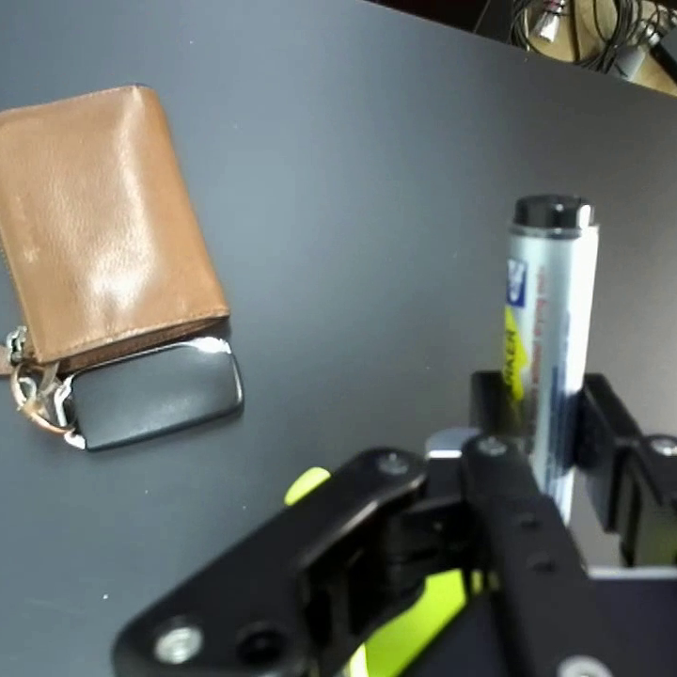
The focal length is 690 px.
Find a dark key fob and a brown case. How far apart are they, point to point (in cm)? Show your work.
Dark key fob: pixel (166, 388), depth ≈ 28.7 cm
Brown case: pixel (83, 186), depth ≈ 28.5 cm
Offset across the image ≈ 9.0 cm
Depth offset = 28.7 − 28.5 = 0.2 cm
Straight-line distance = √(offset across the image² + depth offset²) = √(9.0² + 0.2²) = 9.0 cm
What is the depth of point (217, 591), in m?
0.09
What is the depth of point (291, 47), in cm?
34.7
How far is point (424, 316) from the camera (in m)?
0.34
